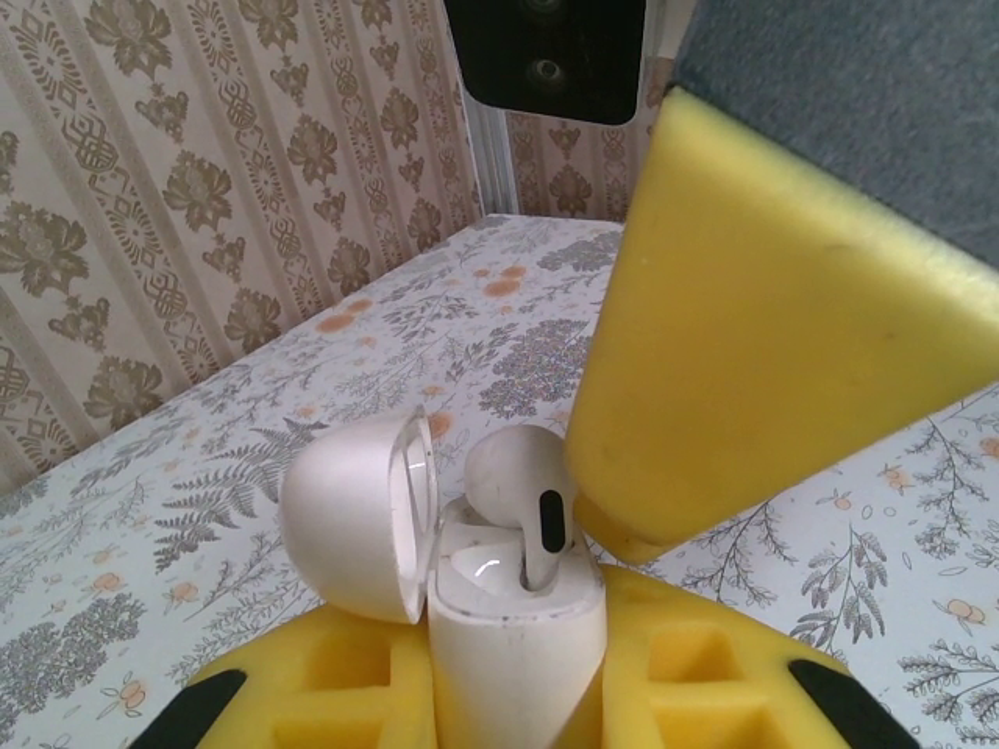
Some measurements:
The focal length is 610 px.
If a divider is placed between the earbud at (519, 482) and the lid, on which side of it in the image does the lid end up, right or left?
Answer: Left.
After rotating the image 360 degrees, does the lid appear to the left of the earbud at (519, 482)?
Answer: Yes.
